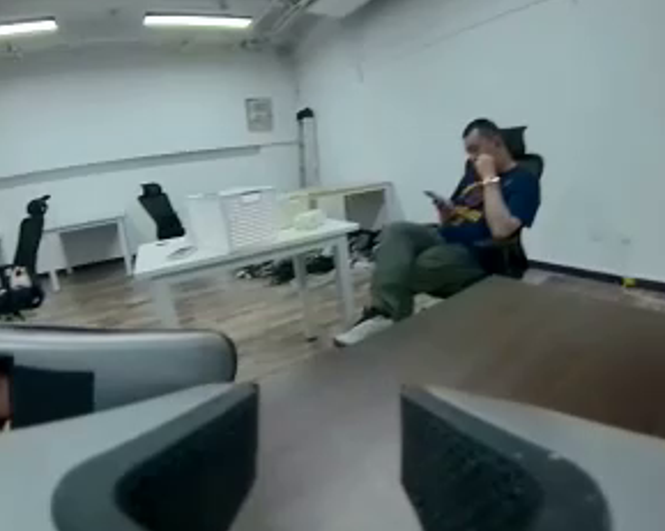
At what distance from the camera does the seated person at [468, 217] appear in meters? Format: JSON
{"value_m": 1.52}
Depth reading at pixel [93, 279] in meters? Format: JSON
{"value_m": 3.65}
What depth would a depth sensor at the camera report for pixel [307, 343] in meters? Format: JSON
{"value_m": 2.04}
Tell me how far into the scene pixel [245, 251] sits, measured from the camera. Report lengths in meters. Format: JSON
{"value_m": 1.22}
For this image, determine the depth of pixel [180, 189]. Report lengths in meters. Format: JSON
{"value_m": 4.56}
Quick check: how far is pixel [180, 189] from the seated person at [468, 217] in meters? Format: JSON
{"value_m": 4.20}
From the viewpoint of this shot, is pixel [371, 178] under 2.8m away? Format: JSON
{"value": false}
